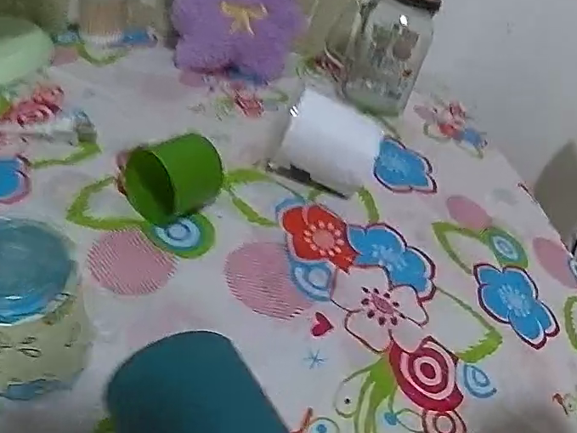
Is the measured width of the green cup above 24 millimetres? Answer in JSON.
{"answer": true}
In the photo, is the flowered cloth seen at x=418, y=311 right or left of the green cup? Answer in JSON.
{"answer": "right"}
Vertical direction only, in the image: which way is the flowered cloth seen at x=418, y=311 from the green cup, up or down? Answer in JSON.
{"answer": "down"}
